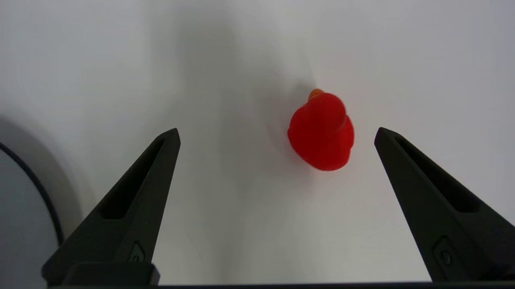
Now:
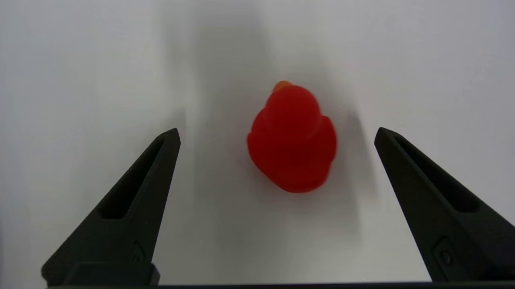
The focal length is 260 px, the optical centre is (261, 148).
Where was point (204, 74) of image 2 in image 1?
[243, 79]
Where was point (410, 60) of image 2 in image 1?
[400, 66]
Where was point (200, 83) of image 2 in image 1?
[240, 87]
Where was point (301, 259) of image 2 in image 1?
[325, 217]
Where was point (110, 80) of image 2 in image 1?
[167, 84]
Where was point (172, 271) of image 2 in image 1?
[230, 231]
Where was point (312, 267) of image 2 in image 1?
[333, 223]
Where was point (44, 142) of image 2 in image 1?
[119, 136]
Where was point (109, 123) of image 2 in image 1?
[170, 119]
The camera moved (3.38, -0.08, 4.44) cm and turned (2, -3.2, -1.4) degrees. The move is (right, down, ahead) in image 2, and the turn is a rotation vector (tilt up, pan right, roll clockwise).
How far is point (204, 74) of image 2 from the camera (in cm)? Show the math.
In image 1: (243, 79)
Lens distortion: small
Corrected for the turn = (243, 79) rotated by (-2, 3.2, 1.4) degrees = (259, 89)
Parallax in x = 259 − 204 = 55 px
Pixels from centre = 259 − 261 = -2 px
Depth = (focal length × move right − pixels from centre × move ahead) / parallax = (260 × 3.38 − (-2) × 4.44) / 55 = (878.8 − (-8.88)) / 55 = 887.68 / 55 = 16.1 cm
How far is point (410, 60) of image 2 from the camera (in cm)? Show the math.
In image 1: (400, 66)
Lens distortion: small
Corrected for the turn = (400, 66) rotated by (-2, 3.2, 1.4) degrees = (420, 77)
Parallax in y = 77 − 60 = 17 px
Pixels from centre = 77 − 148 = -71 px
Depth = (focal length × move down − pixels from centre × move ahead) / parallax = (260 × (-0.08) − (-71) × 4.44) / 17 = (-20.8 − (-315.24)) / 17 = 294.44 / 17 = 17.3 cm
